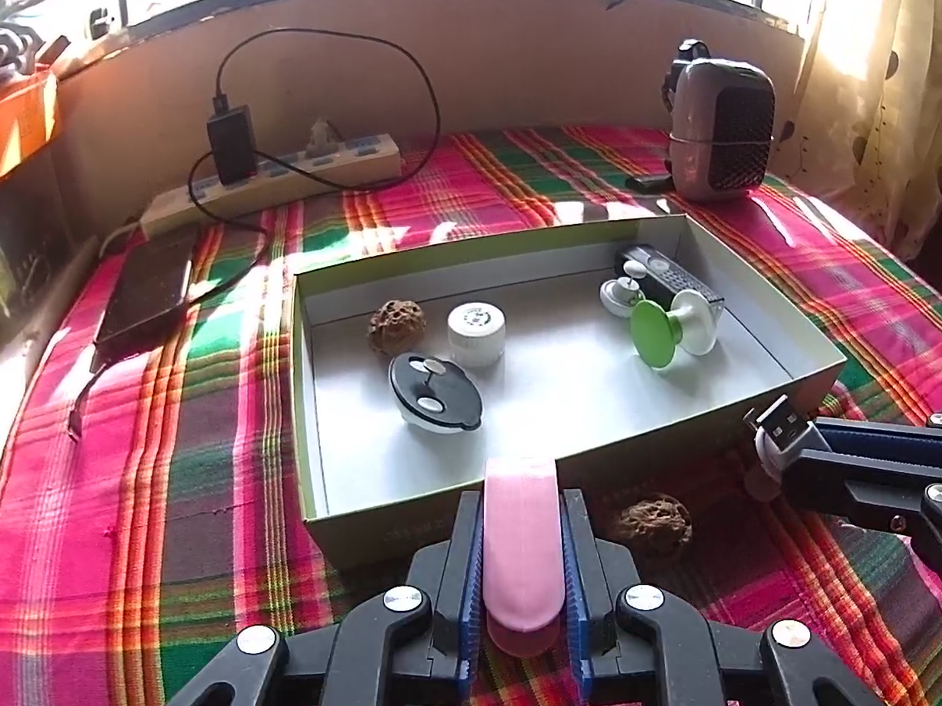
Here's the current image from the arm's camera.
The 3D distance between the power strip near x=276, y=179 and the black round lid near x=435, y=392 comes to 30 centimetres.
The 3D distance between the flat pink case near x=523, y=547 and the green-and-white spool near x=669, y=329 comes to 14 centimetres.
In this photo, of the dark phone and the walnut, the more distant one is the dark phone.
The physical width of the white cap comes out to 3 centimetres.
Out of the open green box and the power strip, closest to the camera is the open green box.
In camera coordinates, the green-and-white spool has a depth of 21 centimetres.
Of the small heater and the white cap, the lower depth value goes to the white cap.
